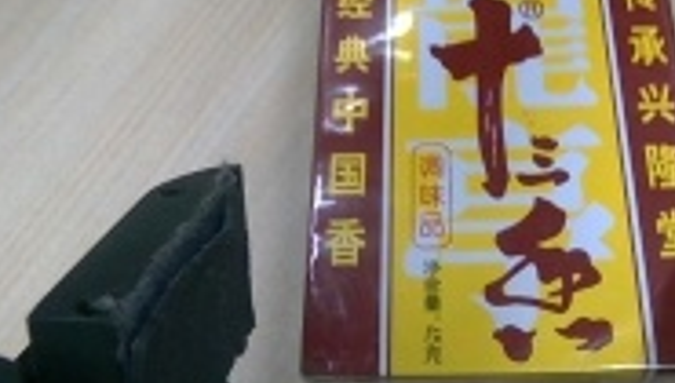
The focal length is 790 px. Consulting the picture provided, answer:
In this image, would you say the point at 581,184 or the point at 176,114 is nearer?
the point at 581,184

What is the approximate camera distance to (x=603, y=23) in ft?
0.408

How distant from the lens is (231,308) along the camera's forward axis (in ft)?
0.328

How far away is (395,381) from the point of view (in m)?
0.107

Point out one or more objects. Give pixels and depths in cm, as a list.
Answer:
- red-and-yellow spice box [516,78]: 12.2 cm

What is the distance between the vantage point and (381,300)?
0.364 ft

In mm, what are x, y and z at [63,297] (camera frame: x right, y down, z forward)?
(-23, 9, 73)

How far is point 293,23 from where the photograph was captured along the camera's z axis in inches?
6.45

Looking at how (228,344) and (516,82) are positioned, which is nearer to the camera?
(228,344)

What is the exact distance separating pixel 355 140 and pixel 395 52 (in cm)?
1.7

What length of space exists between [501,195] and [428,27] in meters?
0.032

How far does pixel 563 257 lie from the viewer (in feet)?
0.358

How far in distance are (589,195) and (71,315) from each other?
7.3 centimetres

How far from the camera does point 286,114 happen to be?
155 mm

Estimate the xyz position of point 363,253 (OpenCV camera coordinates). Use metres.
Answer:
(0.004, 0.009, 0.114)

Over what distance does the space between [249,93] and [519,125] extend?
60mm

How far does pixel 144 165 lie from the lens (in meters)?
0.155

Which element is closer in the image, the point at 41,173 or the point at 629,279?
the point at 629,279
